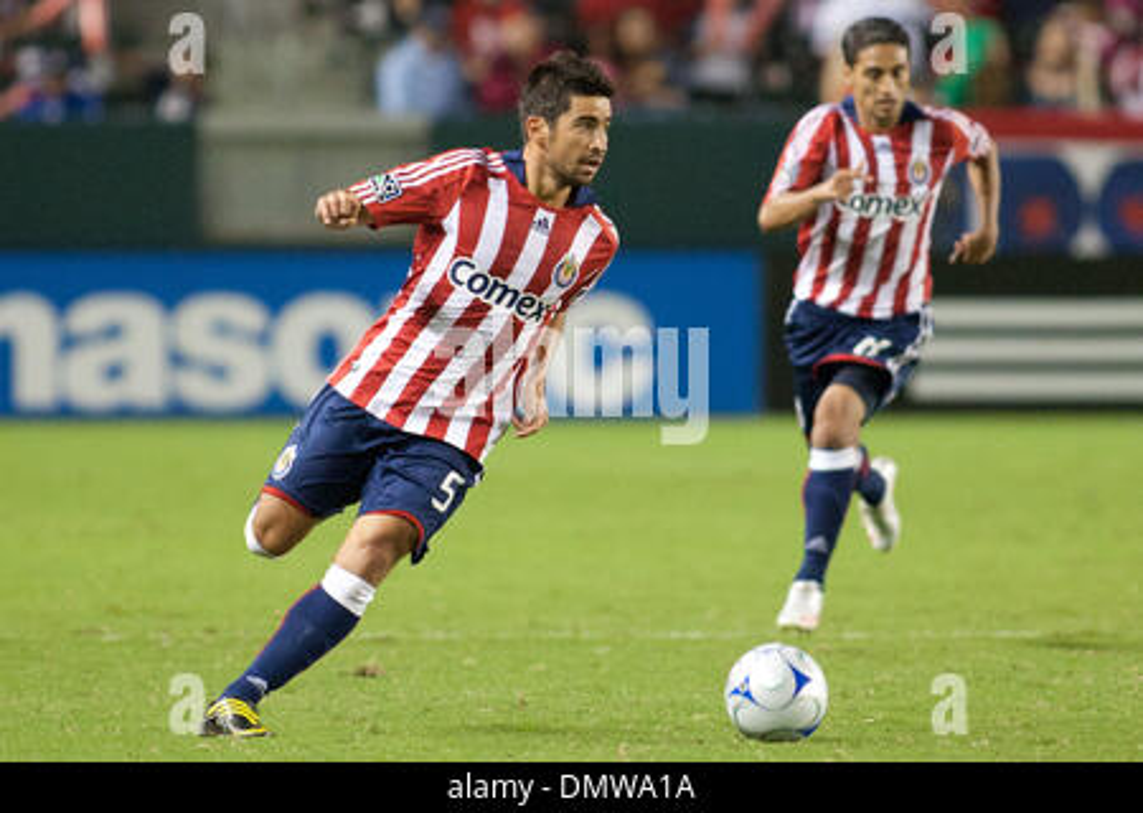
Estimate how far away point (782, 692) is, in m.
11.16
